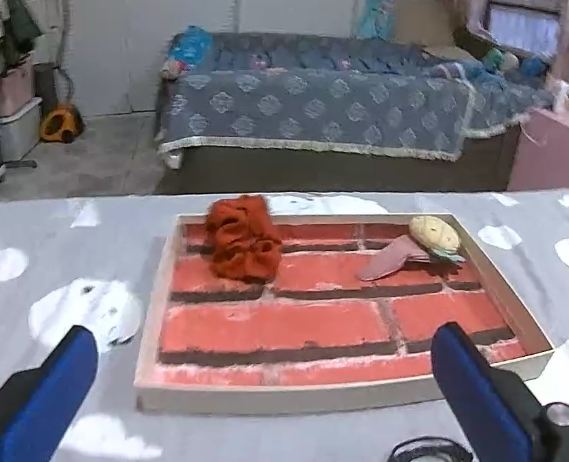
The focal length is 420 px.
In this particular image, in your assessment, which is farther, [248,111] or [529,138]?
[529,138]

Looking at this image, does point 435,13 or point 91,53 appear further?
point 435,13

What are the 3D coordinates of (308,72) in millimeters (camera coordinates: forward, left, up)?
(1601, -100, 627)

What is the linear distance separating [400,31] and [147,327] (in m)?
3.838

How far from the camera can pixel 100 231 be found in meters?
0.477

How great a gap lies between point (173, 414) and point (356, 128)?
157.0cm

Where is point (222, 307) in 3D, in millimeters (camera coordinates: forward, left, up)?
(391, 57, -72)

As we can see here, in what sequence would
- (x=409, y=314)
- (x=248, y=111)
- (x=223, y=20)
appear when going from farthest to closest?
(x=223, y=20), (x=248, y=111), (x=409, y=314)

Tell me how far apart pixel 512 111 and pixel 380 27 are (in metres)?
2.008

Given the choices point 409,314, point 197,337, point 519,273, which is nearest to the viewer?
point 197,337

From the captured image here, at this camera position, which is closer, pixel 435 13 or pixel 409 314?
pixel 409 314

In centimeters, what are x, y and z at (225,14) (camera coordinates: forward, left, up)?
(315.6, 47.6, 178.9)

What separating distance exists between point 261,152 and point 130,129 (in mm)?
1850

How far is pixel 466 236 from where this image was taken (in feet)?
1.527

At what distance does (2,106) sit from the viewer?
7.359 ft

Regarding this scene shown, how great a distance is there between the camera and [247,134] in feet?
5.298

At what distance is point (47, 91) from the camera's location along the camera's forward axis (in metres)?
2.767

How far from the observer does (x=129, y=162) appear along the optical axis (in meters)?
2.557

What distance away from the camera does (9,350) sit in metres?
0.306

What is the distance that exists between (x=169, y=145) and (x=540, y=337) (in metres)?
1.455

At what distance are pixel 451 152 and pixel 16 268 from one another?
1844 mm

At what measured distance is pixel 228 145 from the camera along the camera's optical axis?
162.1 cm

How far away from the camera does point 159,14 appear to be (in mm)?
3041
